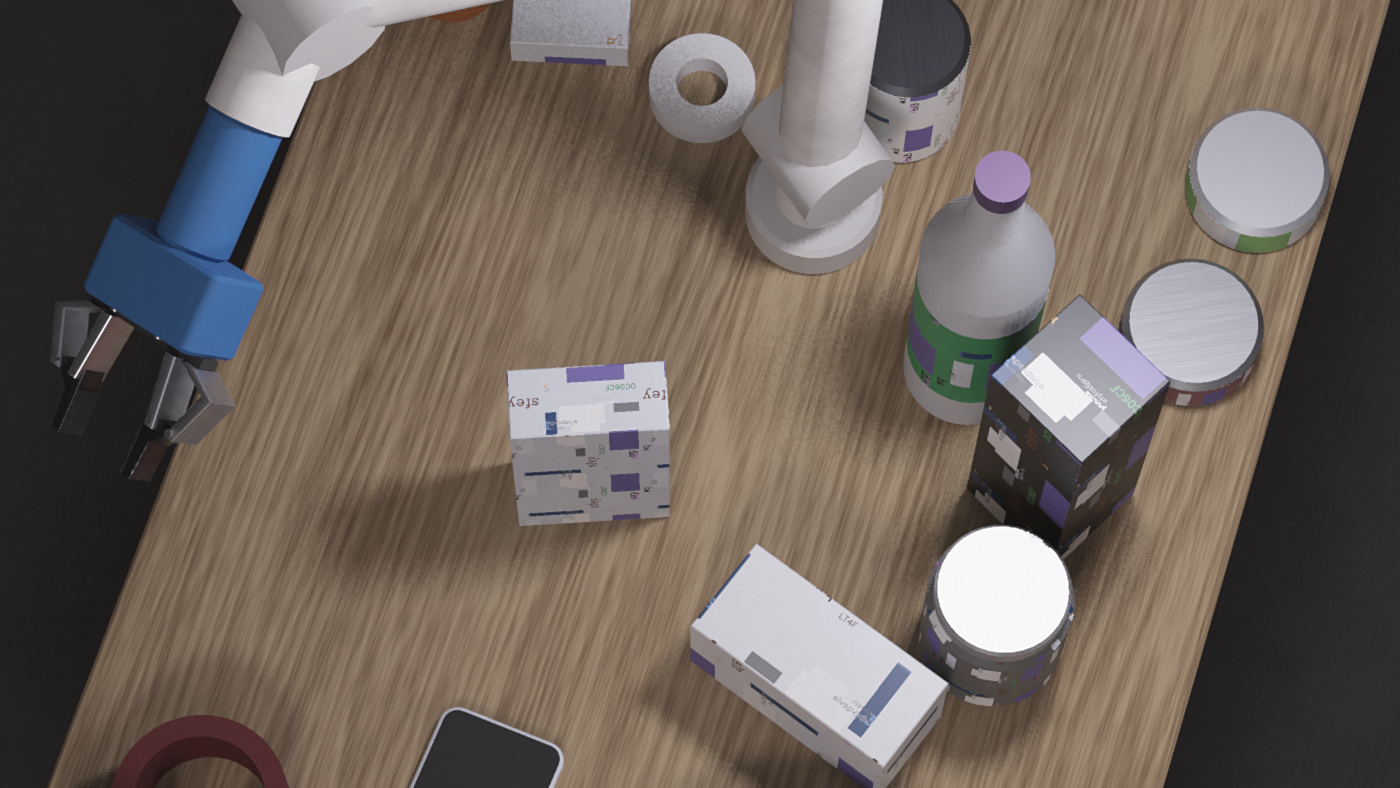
What is the Euclidean distance between the bottle at (976, 290) and the can at (1195, 328), in m?
About 0.23 m, straight-line.
Which object has the greater depth, the box at (590, 442) or pixel (244, 248)?
It would be pixel (244, 248).
Compute the depth of the bottle at (976, 290) in camera coordinates. I need it in m.
2.37 m from the camera.
How long would a straight line from the box at (590, 442) to pixel (1301, 360) be, in m?
Best guess: 1.06 m.
How far is the can at (1195, 328) from me, looking through this camera, in m?
2.54 m or so.
